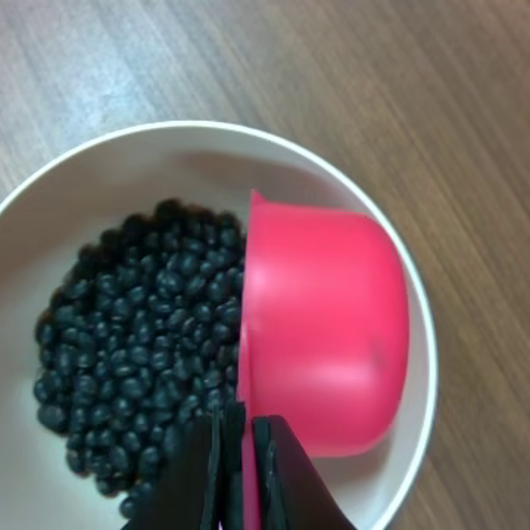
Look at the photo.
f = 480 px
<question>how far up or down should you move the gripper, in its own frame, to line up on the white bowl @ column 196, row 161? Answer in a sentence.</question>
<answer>For the arm to point straight at the white bowl @ column 196, row 161, its up/down shift in the gripper's own frame is 0.029 m up.</answer>
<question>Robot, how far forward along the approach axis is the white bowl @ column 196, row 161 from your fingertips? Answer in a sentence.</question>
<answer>To be level with the white bowl @ column 196, row 161, the gripper must still advance 0.122 m.</answer>
